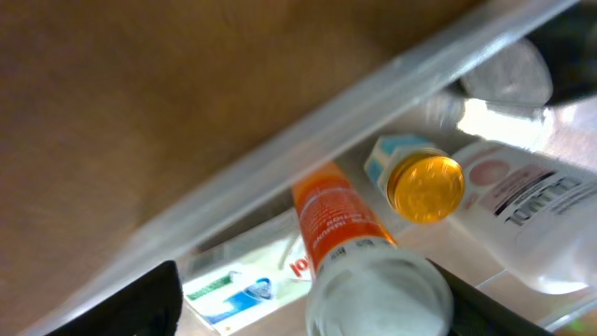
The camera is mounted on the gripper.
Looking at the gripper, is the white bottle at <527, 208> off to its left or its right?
right

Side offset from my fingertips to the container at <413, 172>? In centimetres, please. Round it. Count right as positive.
6

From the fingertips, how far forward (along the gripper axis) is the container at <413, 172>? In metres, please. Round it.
0.07

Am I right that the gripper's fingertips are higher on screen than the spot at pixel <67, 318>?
yes

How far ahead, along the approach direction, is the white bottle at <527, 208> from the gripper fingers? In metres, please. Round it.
0.05

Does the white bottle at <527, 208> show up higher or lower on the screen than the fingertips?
higher

